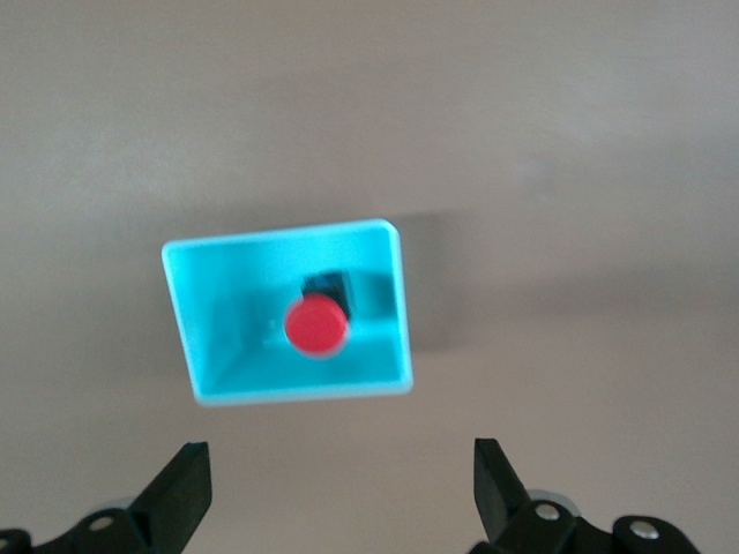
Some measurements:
The end effector points straight at the red button after shifting 2.5 centimetres to the left and 2.4 centimetres up.
The end effector points straight at the cyan box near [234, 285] after shifting 9.8 centimetres to the left and 4.3 centimetres up.
Ignoring sideways offset, the cyan box is ahead of the fingertips along the gripper's axis by 18.9 centimetres.
Along where the gripper points, the separation between its tips and the red button is 12.0 centimetres.
